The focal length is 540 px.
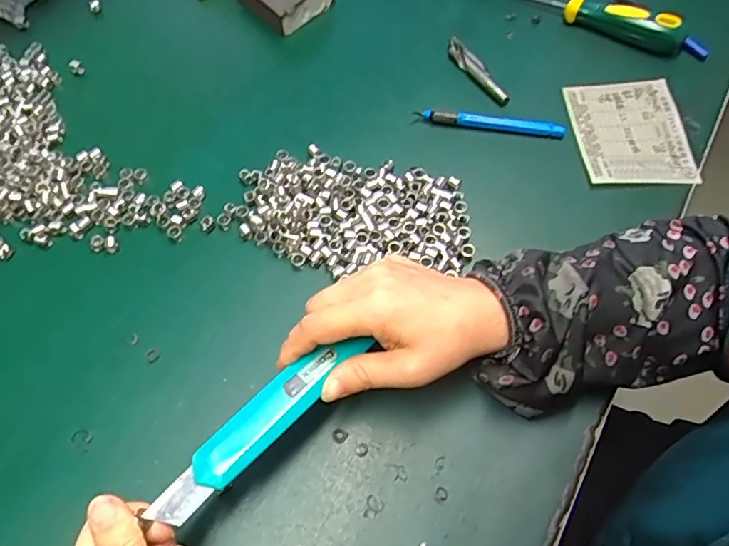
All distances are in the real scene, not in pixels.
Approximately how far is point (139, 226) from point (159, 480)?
7.56 inches

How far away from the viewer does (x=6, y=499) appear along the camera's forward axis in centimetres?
33.6

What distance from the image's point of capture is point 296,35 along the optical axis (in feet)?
1.741

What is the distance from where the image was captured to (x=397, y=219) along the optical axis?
0.412m

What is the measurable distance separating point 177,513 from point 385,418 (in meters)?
0.136

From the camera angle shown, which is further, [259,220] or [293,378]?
[259,220]

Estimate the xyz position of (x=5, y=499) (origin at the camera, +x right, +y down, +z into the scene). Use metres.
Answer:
(-0.223, 0.140, 0.336)

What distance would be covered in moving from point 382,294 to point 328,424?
0.110 m

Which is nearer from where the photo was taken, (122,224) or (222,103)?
(122,224)

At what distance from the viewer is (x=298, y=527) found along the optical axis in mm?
325

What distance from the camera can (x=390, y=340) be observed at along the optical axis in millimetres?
294

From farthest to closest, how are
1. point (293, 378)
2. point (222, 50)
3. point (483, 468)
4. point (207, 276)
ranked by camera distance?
point (222, 50)
point (207, 276)
point (483, 468)
point (293, 378)

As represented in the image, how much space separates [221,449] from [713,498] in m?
0.239

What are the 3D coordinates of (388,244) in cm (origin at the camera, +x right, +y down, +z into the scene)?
(1.7, -2.2, 40.2)

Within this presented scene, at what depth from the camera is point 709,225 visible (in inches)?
13.39

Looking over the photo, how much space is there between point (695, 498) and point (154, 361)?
0.327 m

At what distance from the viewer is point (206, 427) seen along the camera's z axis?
1.160 feet

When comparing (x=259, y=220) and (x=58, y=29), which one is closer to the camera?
(x=259, y=220)

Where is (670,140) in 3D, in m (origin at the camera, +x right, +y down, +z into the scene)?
(0.257, -0.112, 0.454)

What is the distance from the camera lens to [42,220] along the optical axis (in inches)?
16.66

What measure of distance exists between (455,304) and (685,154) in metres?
0.286

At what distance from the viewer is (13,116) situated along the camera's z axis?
1.543 ft

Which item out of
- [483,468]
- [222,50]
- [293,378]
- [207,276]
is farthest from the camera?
[222,50]
